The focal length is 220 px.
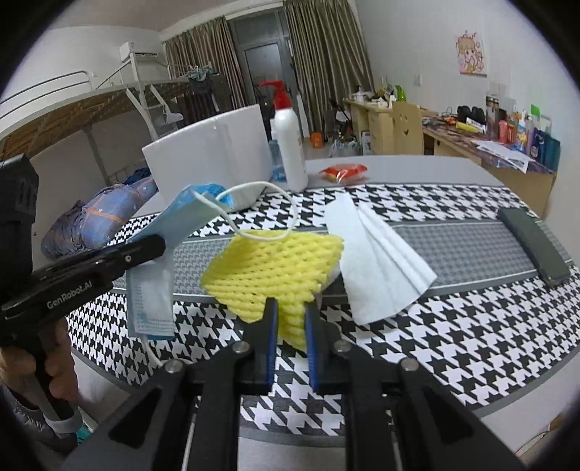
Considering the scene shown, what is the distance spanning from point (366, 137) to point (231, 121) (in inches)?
94.23

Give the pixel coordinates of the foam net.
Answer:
(275, 264)

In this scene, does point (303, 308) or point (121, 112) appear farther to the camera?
point (121, 112)

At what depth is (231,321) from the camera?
19.9 cm

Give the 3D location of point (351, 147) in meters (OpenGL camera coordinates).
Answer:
(0.682, 1.109, -2.248)

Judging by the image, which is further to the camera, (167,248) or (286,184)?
(286,184)

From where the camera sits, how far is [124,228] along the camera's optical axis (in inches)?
17.52

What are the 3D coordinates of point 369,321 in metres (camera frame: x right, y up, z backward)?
(0.063, -0.059, -0.162)

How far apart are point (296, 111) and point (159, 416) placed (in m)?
4.060

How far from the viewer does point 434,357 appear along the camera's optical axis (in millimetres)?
132

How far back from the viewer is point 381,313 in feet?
0.532

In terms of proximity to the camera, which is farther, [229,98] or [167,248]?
[229,98]

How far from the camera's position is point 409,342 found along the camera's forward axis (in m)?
0.149

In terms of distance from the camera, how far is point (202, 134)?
0.272 m

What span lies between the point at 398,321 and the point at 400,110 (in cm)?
119.8

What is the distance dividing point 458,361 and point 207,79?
3329 millimetres

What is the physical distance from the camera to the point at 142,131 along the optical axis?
2.369 m

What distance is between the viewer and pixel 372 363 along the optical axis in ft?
0.223
